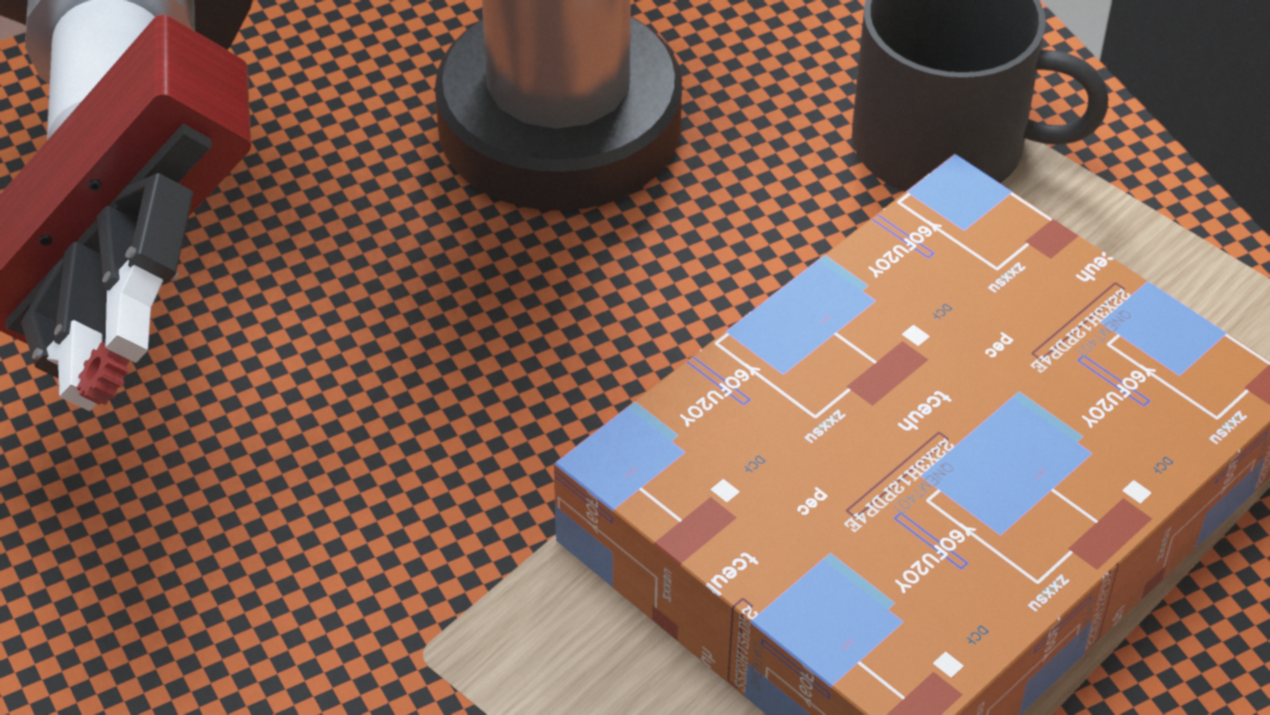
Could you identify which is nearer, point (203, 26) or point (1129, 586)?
point (1129, 586)

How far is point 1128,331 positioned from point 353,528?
1.149ft

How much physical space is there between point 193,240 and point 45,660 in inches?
9.57

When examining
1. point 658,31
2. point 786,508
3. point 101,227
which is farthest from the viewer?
point 658,31

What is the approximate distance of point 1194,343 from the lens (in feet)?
3.583

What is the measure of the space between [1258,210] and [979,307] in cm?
66.8

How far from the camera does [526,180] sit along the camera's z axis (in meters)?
1.200

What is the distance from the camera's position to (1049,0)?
2.443m

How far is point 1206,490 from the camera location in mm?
1050

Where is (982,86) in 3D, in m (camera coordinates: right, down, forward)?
(0.163, -0.127, 1.170)

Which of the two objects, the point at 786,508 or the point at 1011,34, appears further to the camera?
the point at 1011,34

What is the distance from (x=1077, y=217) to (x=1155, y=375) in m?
0.158

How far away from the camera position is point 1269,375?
1.081 m

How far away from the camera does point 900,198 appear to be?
1148mm

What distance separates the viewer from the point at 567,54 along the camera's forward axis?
1172 mm

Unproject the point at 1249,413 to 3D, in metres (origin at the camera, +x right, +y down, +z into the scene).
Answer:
(0.262, 0.024, 1.067)

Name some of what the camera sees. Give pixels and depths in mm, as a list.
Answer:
- gear (102, 375): 910 mm

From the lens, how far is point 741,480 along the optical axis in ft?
3.417
